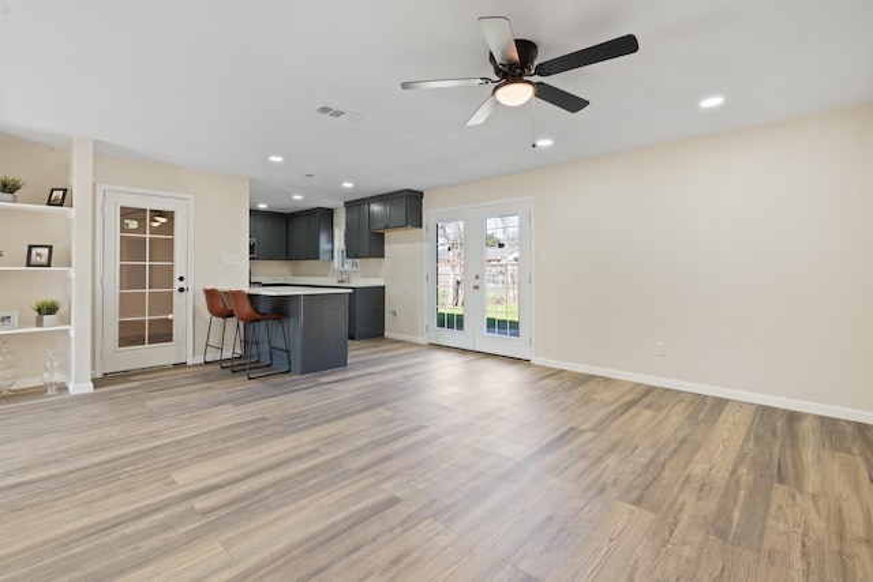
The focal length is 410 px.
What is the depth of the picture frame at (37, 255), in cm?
391.0
